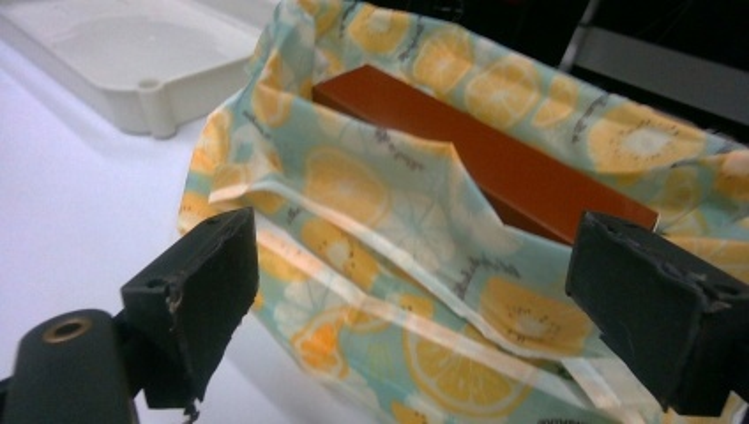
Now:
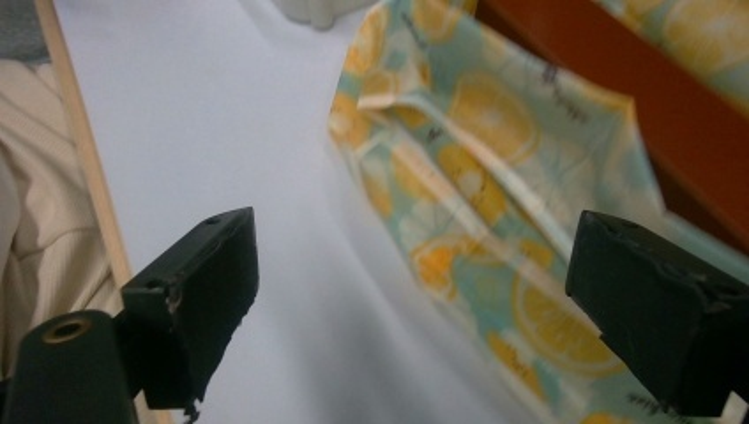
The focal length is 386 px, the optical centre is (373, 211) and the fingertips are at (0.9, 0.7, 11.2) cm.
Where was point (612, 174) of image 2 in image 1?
[456, 208]
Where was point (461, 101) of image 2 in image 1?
[315, 179]
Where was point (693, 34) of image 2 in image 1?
[486, 103]
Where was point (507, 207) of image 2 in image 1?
[379, 267]
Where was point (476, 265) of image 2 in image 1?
[362, 334]
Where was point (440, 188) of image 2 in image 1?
[310, 264]
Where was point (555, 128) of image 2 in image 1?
[401, 182]
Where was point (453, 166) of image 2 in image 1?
[318, 241]
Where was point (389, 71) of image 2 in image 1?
[238, 163]
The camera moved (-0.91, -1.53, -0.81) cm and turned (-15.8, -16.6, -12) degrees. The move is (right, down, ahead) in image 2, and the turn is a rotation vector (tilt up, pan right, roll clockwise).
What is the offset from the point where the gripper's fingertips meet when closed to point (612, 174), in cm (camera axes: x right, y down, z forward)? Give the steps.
Same point in image 1: (456, 208)
Lens distortion: small
Corrected for the turn = (456, 208) rotated by (15.8, 16.6, 12) degrees = (601, 125)
Parallax in y = 125 - 174 = -49 px
Pixels from centre = 125 - 211 = -86 px
Depth = (focal length * move down - pixels from centre * move ahead) / parallax = (386 * (-1.53) - (-86) * (-0.81)) / (-49) = (-590.58 - 69.66) / (-49) = -660.24 / (-49) = 13.5 cm
Right of the camera = (x - centre x) * depth / focal length = (612 - 373) * 13.5 / 386 = 8.4 cm
Down from the camera = (y - centre y) * depth / focal length = (174 - 211) * 13.5 / 386 = -1.3 cm
From the fingertips = (right, down, depth) - fingertips = (8.4, -1.3, 13.5) - (0.9, 0.7, 11.2) = (7.5, -2.0, 2.3) cm
Between the fingers? no
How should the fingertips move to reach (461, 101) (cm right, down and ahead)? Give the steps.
Same point in image 1: (315, 179)
Lens distortion: small
Corrected for the turn = (315, 179) rotated by (15.8, 16.6, 12) degrees = (448, 66)
Parallax in y = 66 - 101 = -35 px
Pixels from centre = 66 - 211 = -145 px
Depth = (focal length * move down - pixels from centre * move ahead) / parallax = (386 * (-1.53) - (-145) * (-0.81)) / (-35) = (-590.58 - 117.45) / (-35) = -708.03 / (-35) = 20.2 cm
Right of the camera = (x - centre x) * depth / focal length = (461 - 373) * 20.2 / 386 = 4.6 cm
Down from the camera = (y - centre y) * depth / focal length = (101 - 211) * 20.2 / 386 = -5.8 cm
From the fingertips = (right, down, depth) - fingertips = (4.6, -5.8, 20.2) - (0.9, 0.7, 11.2) = (3.7, -6.5, 9.0) cm
Between the fingers? no
